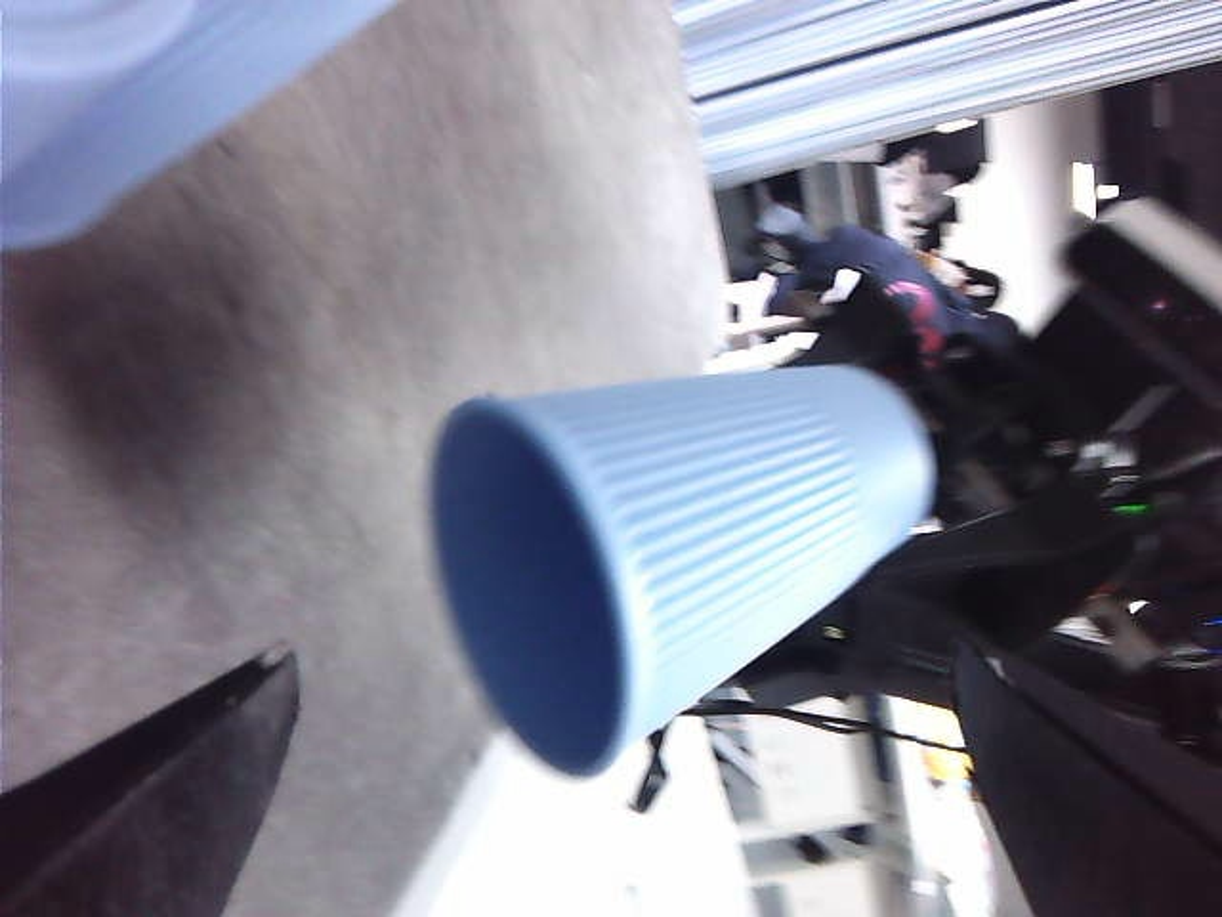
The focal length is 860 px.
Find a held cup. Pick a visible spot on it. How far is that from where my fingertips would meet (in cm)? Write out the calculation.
Where the fingertips would meet: at (632, 667), depth ≈ 12.3 cm
Held cup: at (669, 554), depth ≈ 14.1 cm
Forward = object depth − fingertip depth = 14.1 − 12.3 = 1.8 cm
Right of the fingertips ≈ 0.6 cm
Down from the fingertips ≈ -1.4 cm
Straight-line distance = √(forward² + right² + down²) = √(1.8² + 0.6² + (-1.4)²) = 2.4 cm
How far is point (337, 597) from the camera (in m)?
0.295
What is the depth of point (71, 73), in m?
0.123
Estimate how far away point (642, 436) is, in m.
0.151
